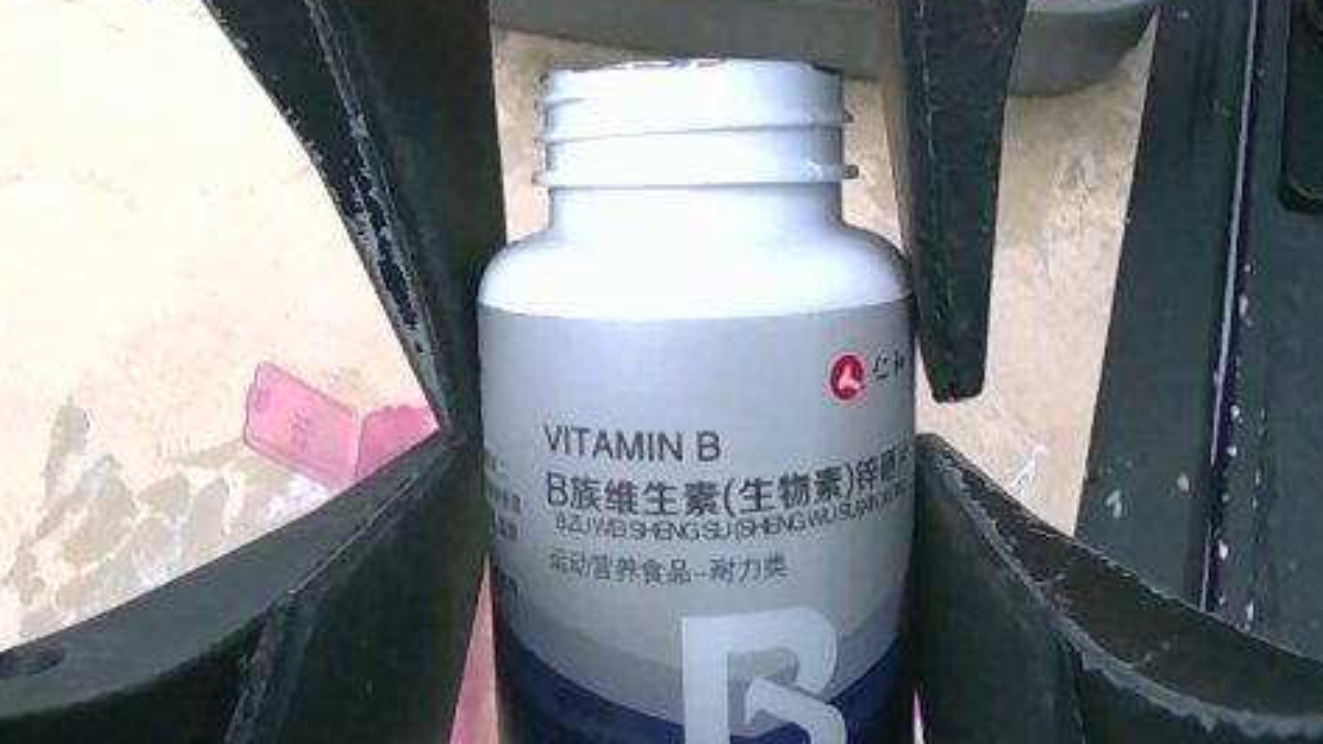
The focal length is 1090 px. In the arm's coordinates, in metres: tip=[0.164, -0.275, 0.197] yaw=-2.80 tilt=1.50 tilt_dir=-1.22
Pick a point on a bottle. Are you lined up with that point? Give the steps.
Bottle: at (697, 342)
Spot straight below the gripper: (690, 462)
Gap right in the picture ≈ 0.007 m
Gap up in the picture ≈ -0.011 m, after correcting for the viewing angle (in raw pixels, the point is above the landing spot)
Picture right, in the arm's axes = (cos(yaw), sin(yaw)) = (cos(-2.80), sin(-2.80)) = (-0.942, -0.335)
Picture up, in the arm's axes = (-sin(yaw), cos(yaw)) = (0.335, -0.942)
Move = gap right × picture right + gap up × picture up = 0.007 × (-0.942, -0.335) + (-0.011) × (0.335, -0.942) = (-0.010, 0.008) m
Goal = tip + move = (0.164, -0.275) + (-0.010, 0.008) = (0.154, -0.267) m
Distance to move = √((-0.010)² + 0.008²) = 0.013 m
Lined up (within 0.02 m)? 0.013 < 0.02, so yes
